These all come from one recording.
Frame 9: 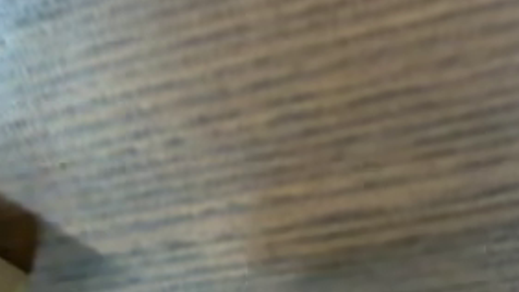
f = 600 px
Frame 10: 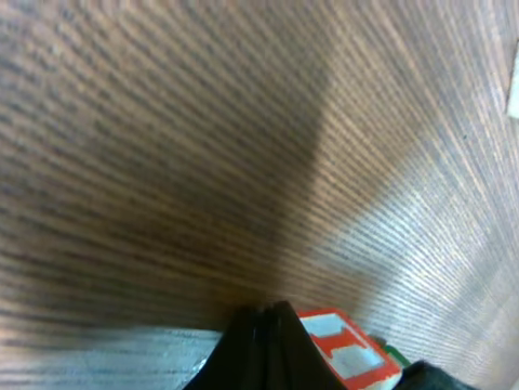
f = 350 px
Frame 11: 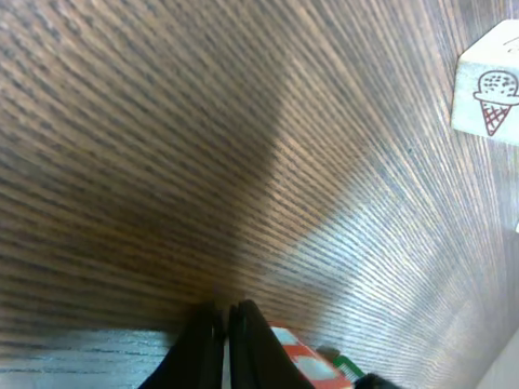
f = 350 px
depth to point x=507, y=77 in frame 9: 96 millimetres
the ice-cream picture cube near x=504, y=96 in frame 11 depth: 122 millimetres
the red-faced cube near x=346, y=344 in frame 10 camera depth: 106 millimetres
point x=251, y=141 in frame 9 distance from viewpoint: 104 millimetres
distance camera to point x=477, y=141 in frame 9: 99 millimetres
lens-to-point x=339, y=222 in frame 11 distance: 123 millimetres
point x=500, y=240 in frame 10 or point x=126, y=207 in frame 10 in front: Point x=126, y=207 in frame 10
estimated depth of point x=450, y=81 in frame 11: 132 millimetres
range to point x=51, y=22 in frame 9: 101 millimetres
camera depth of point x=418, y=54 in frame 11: 111 millimetres
